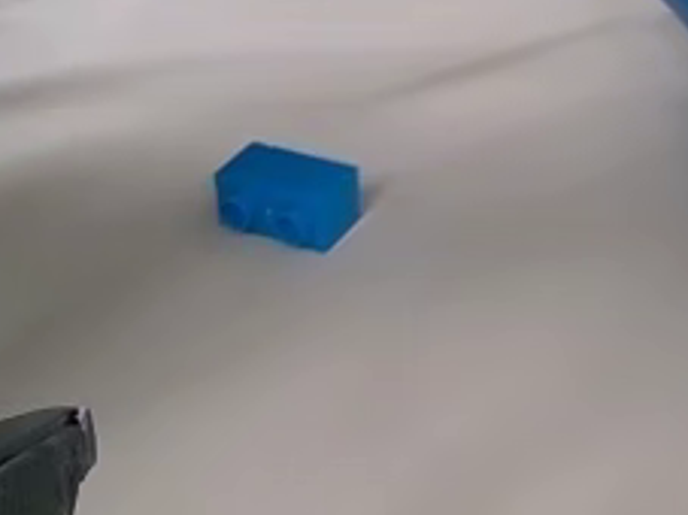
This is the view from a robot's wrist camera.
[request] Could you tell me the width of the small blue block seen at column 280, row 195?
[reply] Close to 0.023 m.
